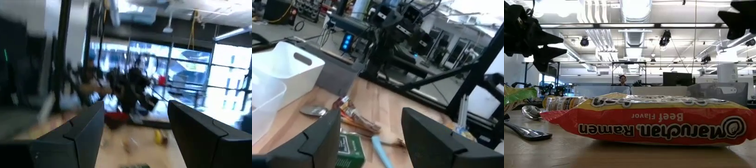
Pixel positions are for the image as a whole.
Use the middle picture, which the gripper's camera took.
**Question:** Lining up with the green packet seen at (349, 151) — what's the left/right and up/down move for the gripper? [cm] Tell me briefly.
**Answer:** 2.0 cm left and 14.9 cm down.

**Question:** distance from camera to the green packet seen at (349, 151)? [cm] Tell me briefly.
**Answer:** I'd say 29.7 cm.

